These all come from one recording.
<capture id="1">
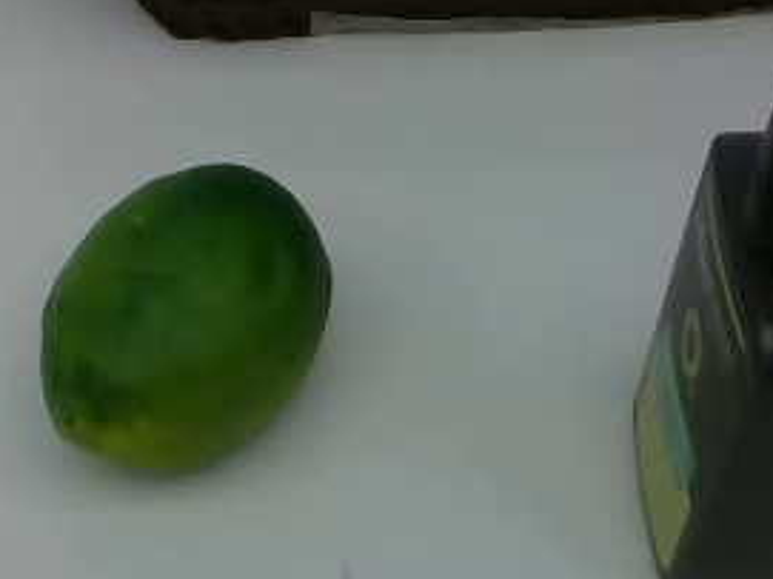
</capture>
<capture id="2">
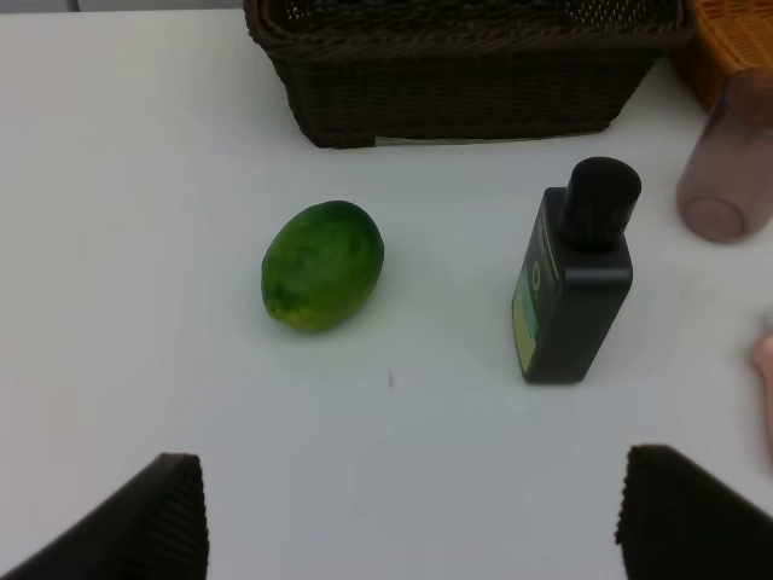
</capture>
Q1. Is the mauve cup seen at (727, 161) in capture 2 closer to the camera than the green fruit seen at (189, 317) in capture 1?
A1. nope

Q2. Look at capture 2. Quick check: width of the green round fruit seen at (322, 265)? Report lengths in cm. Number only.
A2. 6.2

